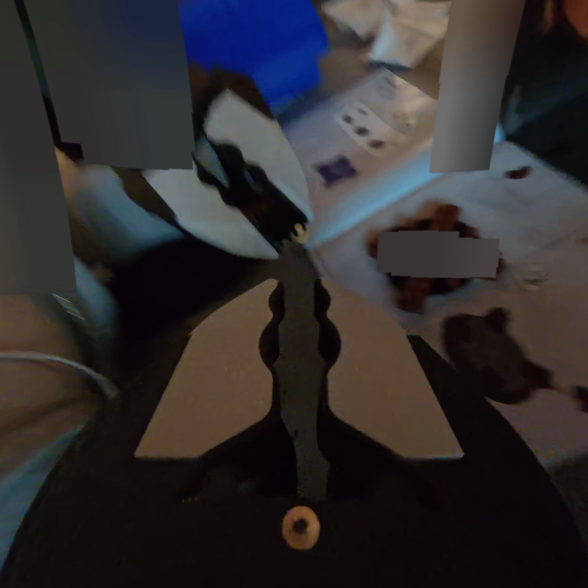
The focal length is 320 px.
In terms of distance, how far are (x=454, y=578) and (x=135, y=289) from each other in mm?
327

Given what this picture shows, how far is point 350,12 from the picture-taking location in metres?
0.448

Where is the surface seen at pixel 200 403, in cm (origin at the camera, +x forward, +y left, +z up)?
(7.3, 2.1, -2.5)

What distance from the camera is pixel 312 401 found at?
0.203 meters

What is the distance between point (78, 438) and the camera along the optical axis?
0.067m

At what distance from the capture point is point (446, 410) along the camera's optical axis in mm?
70

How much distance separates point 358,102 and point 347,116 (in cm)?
2.3

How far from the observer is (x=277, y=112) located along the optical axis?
42.3cm

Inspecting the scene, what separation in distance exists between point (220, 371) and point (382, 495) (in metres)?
0.046

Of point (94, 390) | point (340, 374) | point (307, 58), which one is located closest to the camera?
point (340, 374)

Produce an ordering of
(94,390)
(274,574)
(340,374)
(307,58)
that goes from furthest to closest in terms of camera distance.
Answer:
(307,58) → (94,390) → (340,374) → (274,574)

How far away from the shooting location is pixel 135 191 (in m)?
0.181

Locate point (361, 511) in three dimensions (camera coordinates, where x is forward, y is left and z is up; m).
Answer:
(0.049, -0.011, -0.035)

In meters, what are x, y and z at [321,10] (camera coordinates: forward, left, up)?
(0.542, -0.047, 0.460)

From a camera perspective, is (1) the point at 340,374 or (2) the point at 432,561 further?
(1) the point at 340,374

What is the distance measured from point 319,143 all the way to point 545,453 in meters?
0.325

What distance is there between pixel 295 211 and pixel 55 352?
205mm

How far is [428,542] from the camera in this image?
46mm

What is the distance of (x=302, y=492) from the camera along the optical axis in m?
0.176

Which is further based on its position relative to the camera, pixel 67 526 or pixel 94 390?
pixel 94 390

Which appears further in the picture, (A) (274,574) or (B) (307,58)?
(B) (307,58)

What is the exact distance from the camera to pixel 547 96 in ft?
0.667

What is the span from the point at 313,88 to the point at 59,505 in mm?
470
